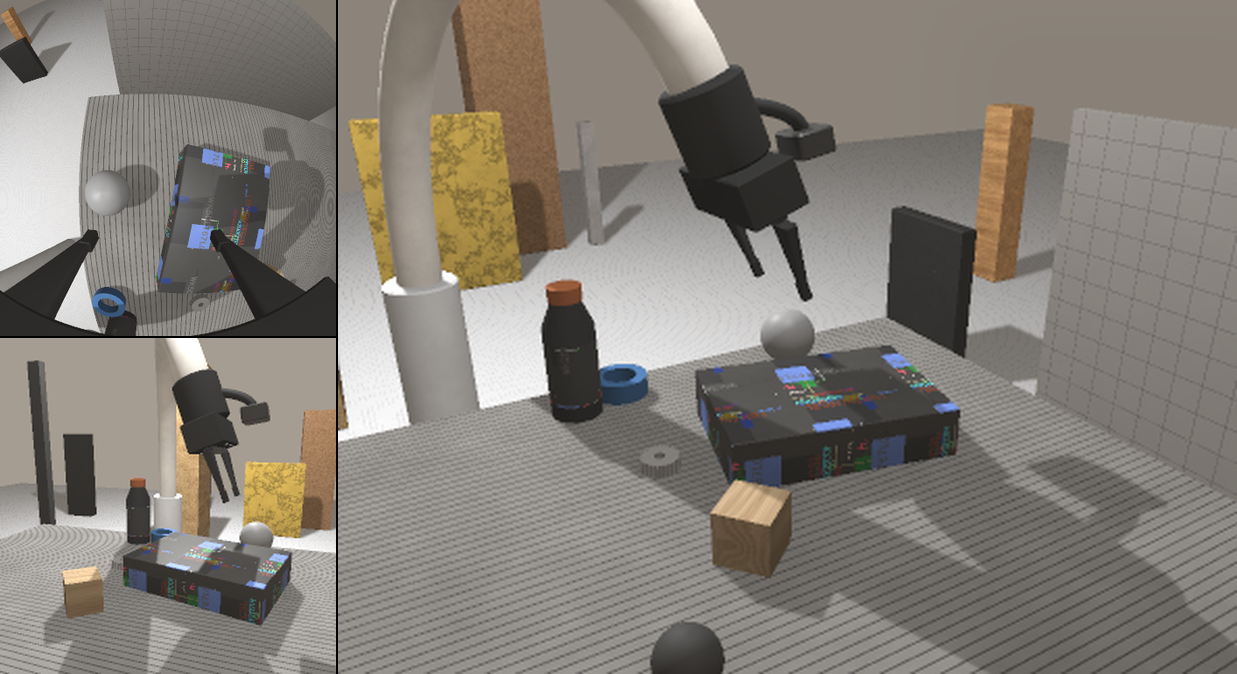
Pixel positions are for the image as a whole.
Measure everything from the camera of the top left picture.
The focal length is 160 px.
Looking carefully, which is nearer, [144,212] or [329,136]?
[144,212]

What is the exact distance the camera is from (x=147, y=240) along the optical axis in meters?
0.20

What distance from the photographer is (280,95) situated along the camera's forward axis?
63.5cm

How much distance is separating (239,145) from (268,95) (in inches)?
26.59

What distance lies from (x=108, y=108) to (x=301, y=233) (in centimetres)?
47.8

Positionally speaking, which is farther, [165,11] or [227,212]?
[165,11]

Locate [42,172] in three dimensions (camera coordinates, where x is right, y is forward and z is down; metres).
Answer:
(-0.784, 0.753, 0.031)

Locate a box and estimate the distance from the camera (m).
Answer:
(206,208), 0.178 m

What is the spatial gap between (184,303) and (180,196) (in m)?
0.19

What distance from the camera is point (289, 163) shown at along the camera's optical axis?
0.880 ft

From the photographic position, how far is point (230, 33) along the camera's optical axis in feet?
1.10

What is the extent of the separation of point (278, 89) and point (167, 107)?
730 millimetres

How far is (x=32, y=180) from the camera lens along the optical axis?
0.73 meters

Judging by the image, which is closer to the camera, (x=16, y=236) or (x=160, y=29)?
(x=160, y=29)

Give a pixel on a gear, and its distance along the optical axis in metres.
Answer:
(199, 299), 0.183 metres

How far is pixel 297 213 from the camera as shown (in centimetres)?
25.2

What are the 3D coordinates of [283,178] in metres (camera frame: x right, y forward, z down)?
(0.235, 0.258, 0.022)

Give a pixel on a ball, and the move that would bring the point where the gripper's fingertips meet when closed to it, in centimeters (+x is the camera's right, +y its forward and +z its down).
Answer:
(107, 192), offset (-5.4, 4.7, -2.5)

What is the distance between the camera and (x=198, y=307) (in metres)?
0.18

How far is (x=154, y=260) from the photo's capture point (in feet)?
0.65
